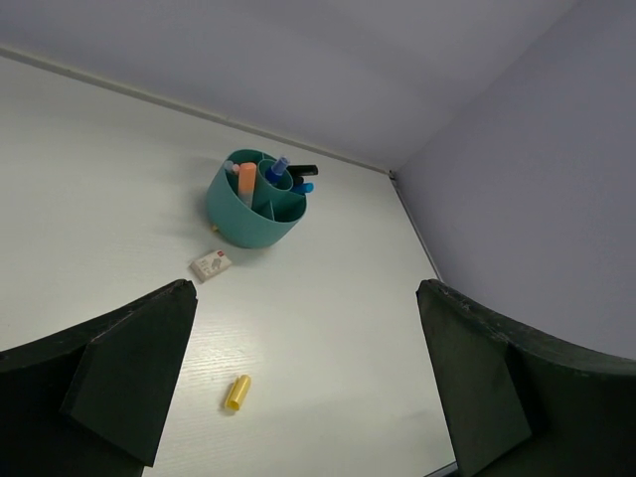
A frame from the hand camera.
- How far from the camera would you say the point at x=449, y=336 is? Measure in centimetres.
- 11.5 cm.
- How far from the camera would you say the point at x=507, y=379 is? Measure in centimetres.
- 7.9 cm.
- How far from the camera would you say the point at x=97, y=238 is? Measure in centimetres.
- 49.3 cm.
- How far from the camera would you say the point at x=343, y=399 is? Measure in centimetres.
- 58.3 cm.
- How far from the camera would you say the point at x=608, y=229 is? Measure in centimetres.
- 73.8 cm.
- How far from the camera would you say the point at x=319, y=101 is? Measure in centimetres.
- 85.5 cm.
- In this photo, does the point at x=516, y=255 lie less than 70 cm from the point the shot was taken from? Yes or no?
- no
